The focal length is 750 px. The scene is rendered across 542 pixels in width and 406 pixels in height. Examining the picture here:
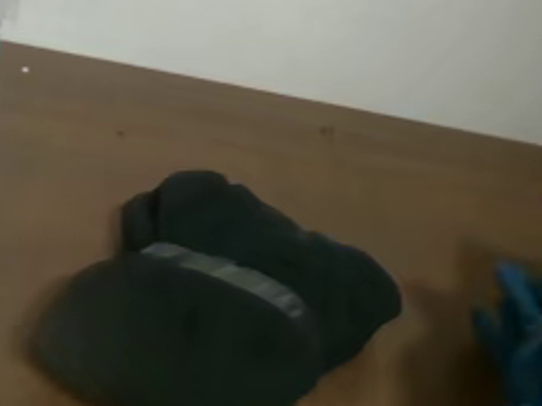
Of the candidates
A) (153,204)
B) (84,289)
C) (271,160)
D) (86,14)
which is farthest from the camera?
(86,14)

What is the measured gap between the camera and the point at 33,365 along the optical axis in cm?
32.0

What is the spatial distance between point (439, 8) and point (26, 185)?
0.366 metres

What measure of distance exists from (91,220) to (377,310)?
0.539ft

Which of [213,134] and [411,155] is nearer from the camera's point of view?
[213,134]

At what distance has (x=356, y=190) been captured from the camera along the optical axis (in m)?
0.533

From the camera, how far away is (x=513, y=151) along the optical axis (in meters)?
0.666

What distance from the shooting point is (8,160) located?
450mm

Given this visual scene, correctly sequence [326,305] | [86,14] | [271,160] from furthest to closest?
[86,14] → [271,160] → [326,305]

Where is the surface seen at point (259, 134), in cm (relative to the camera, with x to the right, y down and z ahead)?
(-1.0, -5.2, 57.0)

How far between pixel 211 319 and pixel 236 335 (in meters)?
0.013

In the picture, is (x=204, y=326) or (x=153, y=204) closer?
(x=204, y=326)

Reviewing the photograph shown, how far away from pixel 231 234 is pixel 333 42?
30.0 cm

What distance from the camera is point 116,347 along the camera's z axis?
301mm

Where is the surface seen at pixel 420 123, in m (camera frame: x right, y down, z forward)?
(0.126, -0.070, 0.666)

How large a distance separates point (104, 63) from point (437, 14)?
0.901 ft

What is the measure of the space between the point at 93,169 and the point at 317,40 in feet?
0.807

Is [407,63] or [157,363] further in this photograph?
[407,63]

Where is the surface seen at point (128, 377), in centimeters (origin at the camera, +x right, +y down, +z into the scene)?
(-5.7, 6.8, 29.5)

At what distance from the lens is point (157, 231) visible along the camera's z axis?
0.382m

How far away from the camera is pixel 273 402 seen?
0.290 m

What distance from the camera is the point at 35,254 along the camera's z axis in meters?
0.381

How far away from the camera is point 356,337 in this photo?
361mm
